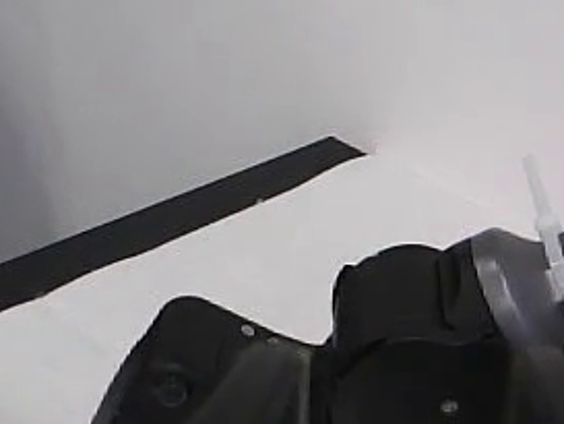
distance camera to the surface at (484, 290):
34.5 centimeters.
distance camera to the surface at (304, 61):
104.1 centimeters.
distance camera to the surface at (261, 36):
107.1 centimeters.
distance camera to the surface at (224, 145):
117.2 centimeters.
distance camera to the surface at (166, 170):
126.4 centimeters.
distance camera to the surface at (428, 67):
93.3 centimeters.
